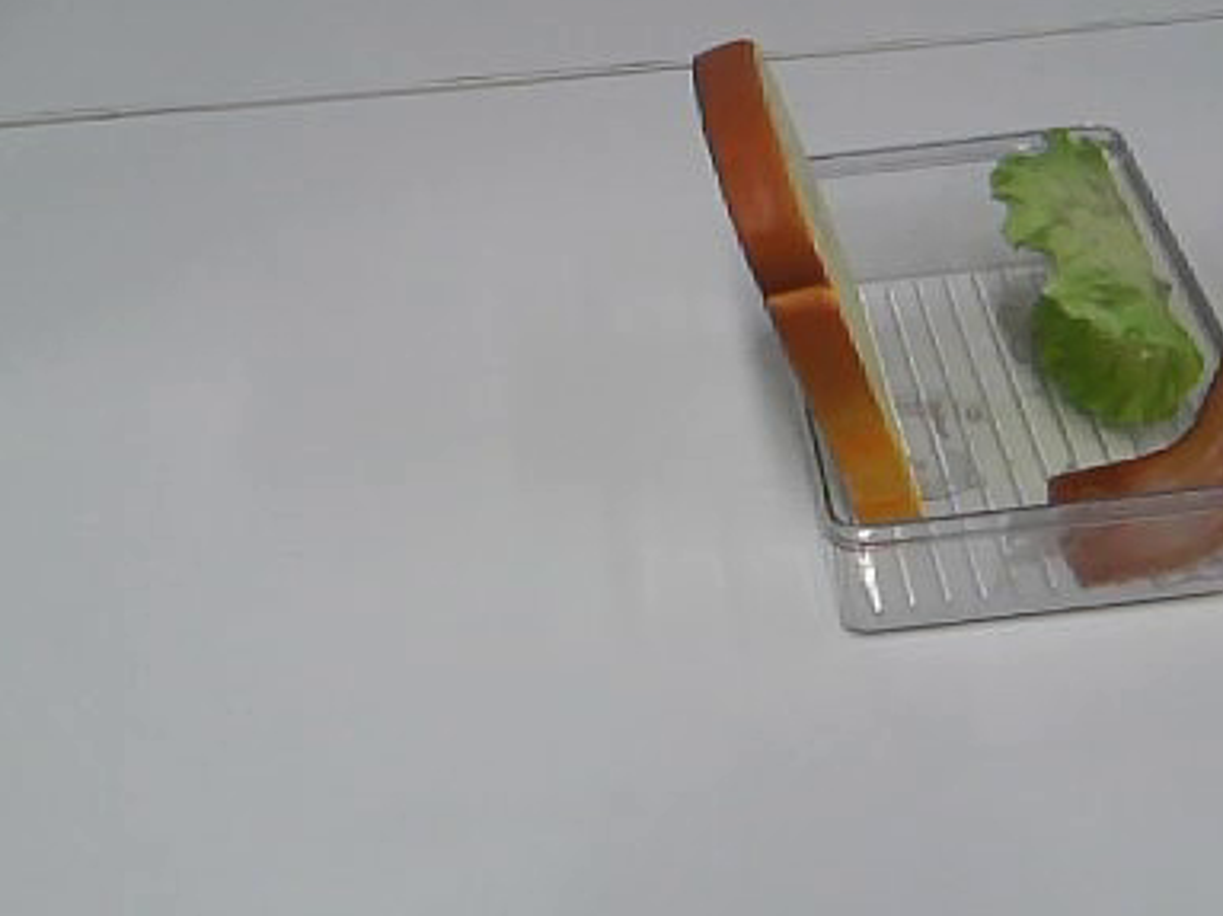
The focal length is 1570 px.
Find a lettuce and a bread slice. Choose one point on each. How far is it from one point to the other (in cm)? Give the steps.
Lettuce: pixel (1112, 346), depth ≈ 49.2 cm
Bread slice: pixel (758, 157), depth ≈ 42.8 cm
Gap across the image ≈ 11.9 cm
Depth gap = 49.2 − 42.8 = 6.4 cm
Straight-line distance = √(gap across the image² + depth gap²) = √(11.9² + 6.4²) = 13.5 cm
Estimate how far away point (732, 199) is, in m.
0.429
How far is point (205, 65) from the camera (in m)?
0.712
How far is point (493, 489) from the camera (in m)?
0.524
